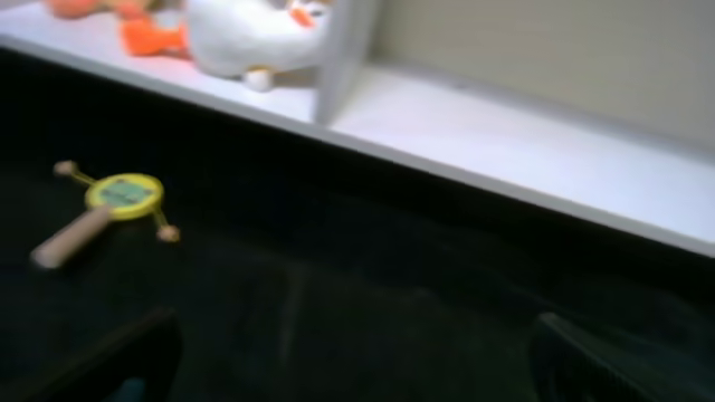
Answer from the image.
**Question:** To bring the white duck plush toward the wooden handle, should the gripper drag it leftward in the image?
**Answer:** yes

**Question:** To pass between the wooden handle and the white duck plush without going around either, which side of the white duck plush should the fingers skim past, right or left?
**Answer:** left

